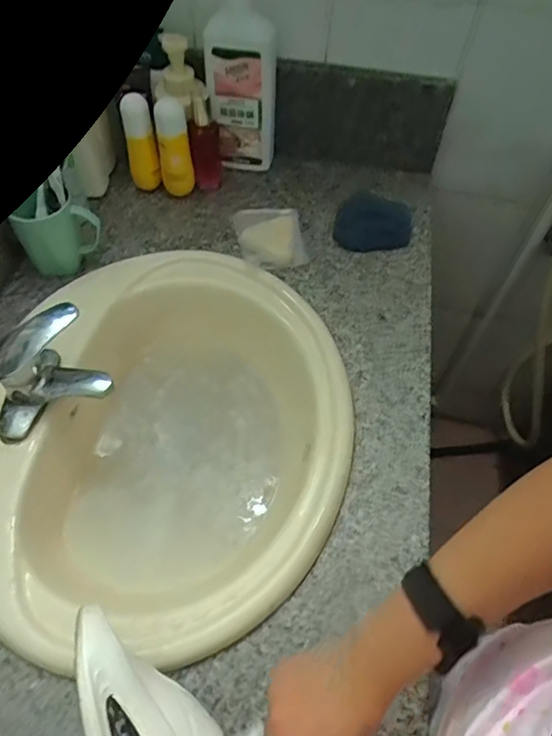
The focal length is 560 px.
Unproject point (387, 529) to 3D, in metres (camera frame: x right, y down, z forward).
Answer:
(0.121, 0.174, 0.604)

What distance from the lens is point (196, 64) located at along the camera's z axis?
0.784 m

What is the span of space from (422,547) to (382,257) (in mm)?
414

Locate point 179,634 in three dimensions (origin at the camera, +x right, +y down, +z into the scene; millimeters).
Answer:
(-93, 255, 534)

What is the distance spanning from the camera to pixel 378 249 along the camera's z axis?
0.845 m

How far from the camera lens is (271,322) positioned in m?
0.752

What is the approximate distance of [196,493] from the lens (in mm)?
708

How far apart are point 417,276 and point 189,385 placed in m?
0.352

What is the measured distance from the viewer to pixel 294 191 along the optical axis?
2.881ft

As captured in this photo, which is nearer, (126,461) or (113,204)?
(126,461)

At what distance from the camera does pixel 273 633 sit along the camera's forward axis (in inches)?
21.44

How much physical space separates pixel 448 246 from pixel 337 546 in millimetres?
652

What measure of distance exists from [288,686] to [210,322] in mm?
494

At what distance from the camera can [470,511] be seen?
117.6cm

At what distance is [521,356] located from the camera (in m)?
1.208

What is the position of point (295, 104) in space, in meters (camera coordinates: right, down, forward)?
(0.030, -0.403, 0.853)

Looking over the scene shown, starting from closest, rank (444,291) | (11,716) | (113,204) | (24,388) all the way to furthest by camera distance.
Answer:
(11,716)
(24,388)
(113,204)
(444,291)

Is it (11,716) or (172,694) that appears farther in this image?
(11,716)

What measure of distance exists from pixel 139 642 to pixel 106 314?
44.1 cm

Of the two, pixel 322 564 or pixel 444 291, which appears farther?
pixel 444 291

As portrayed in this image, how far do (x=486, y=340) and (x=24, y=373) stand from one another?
0.942m

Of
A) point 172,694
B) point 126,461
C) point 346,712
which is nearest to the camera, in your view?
point 346,712

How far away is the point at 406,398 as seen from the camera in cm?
68.8
